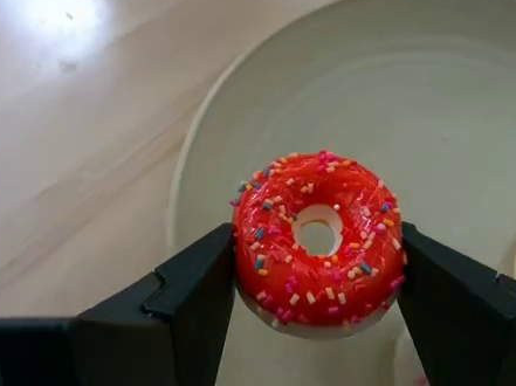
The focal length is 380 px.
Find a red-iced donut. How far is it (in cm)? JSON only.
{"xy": [320, 296], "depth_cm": 8.3}
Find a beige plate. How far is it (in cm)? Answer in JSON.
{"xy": [452, 83], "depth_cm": 16.8}
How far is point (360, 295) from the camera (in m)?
0.084
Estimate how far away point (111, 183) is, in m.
0.153
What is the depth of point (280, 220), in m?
0.095
